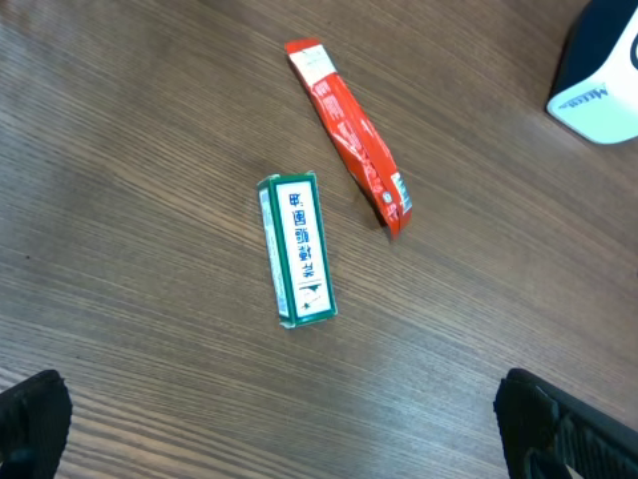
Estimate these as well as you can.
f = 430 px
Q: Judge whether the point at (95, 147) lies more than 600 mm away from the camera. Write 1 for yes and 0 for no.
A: 0
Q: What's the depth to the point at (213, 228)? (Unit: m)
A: The point at (213, 228) lies at roughly 0.279 m from the camera.
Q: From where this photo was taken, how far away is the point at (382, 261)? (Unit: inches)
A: The point at (382, 261) has a depth from the camera of 13.0 in.
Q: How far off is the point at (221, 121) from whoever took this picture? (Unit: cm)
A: The camera sees the point at (221, 121) at a depth of 28.4 cm.
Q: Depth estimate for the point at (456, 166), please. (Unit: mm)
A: Seen from the camera, the point at (456, 166) lies at a depth of 360 mm.
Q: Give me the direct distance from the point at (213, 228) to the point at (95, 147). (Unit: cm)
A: A string stretched from the point at (213, 228) to the point at (95, 147) would measure 8.7 cm.
